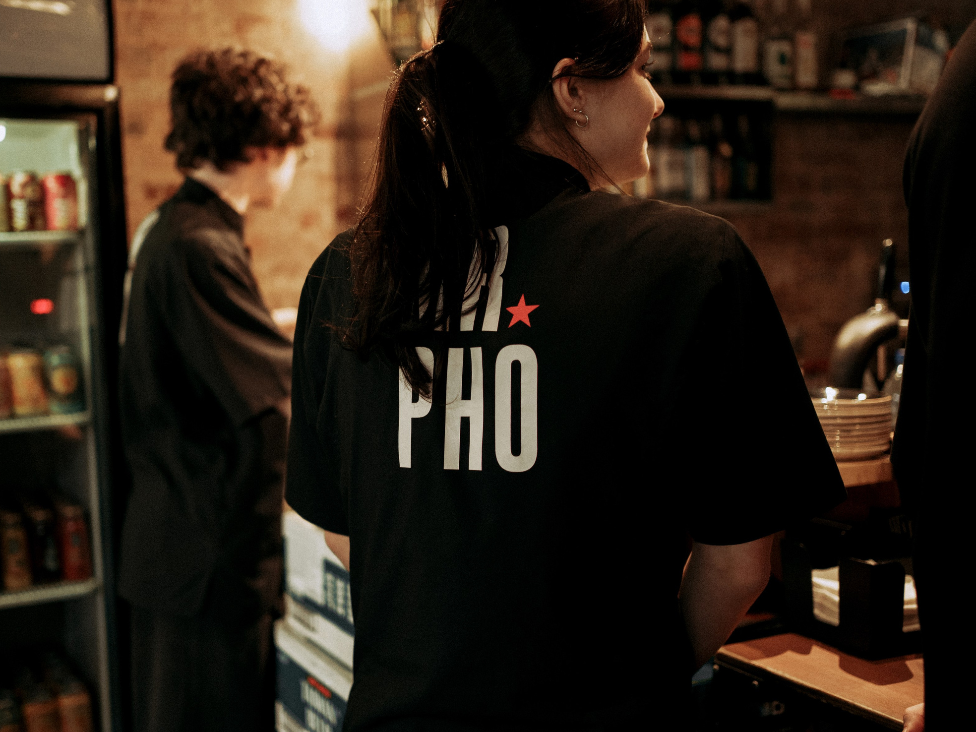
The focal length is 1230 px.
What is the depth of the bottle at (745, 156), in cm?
392.0
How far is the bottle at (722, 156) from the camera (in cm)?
388.0
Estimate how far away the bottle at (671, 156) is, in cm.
381.0
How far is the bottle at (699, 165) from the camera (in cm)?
385.0
